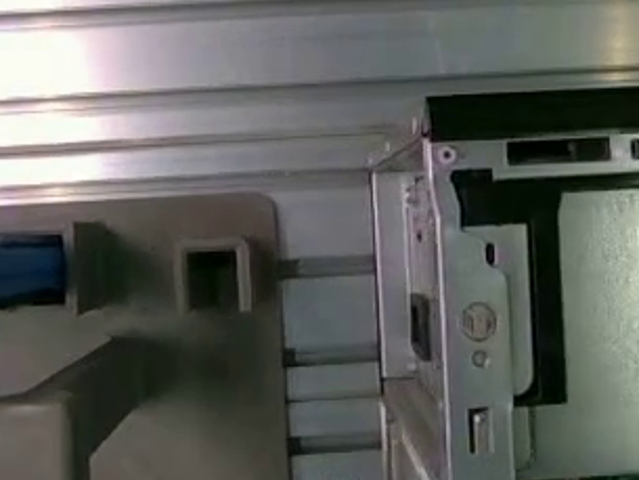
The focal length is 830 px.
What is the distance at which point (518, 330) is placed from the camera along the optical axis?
0.208 m

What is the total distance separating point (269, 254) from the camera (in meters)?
0.372

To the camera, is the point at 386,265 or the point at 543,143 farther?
the point at 386,265

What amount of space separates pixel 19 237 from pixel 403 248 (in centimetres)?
15.9

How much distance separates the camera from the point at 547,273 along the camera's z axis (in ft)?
0.683

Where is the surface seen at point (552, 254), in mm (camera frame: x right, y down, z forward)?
(58, 4, 208)

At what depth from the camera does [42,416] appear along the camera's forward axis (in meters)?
0.232

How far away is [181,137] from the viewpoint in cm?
37.5

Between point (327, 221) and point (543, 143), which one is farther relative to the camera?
point (327, 221)

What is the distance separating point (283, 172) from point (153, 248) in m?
0.067

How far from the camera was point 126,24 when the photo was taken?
0.373 meters

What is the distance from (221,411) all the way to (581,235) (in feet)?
0.672

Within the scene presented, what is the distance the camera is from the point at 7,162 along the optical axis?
374 mm

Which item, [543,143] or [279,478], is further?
[279,478]

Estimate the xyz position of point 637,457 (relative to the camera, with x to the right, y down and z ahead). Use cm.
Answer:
(8.4, 5.8, 22.2)

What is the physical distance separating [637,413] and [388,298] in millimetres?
155

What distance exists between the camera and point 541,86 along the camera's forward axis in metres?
0.379

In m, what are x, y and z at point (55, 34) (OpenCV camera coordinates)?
(-0.120, -0.094, 0.373)

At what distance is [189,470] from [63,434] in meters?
0.148

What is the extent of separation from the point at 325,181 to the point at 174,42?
3.68 inches

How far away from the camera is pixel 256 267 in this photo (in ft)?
1.195
